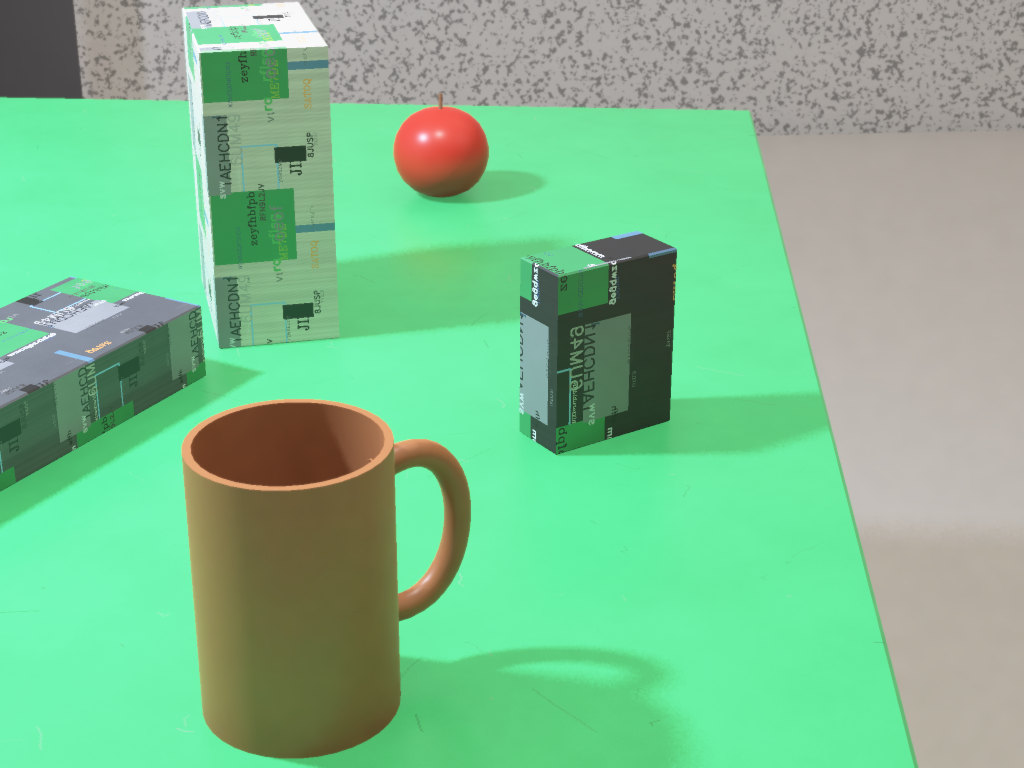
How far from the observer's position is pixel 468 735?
605 mm

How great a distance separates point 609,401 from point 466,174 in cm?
35.3

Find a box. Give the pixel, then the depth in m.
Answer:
[263, 172], 0.884 m

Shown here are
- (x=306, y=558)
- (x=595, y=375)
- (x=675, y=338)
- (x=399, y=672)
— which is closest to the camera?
(x=306, y=558)

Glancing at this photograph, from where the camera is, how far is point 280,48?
86.1cm

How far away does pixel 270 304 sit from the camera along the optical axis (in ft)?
2.993

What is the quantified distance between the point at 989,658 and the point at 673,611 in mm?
1274

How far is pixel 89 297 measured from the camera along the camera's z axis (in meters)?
0.876

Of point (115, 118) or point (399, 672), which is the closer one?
point (399, 672)

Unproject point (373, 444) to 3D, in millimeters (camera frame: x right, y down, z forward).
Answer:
(-47, 21, 603)

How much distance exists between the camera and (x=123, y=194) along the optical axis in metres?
1.153

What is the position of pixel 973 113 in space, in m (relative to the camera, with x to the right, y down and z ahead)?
(0.960, -0.563, 3.686)

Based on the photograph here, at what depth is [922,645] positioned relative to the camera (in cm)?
188.1

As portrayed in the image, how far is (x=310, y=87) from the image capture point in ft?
2.862

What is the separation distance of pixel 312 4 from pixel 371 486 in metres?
3.039

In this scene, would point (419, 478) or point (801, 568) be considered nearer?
point (801, 568)

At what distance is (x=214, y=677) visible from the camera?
593mm

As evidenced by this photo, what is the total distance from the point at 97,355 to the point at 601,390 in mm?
231
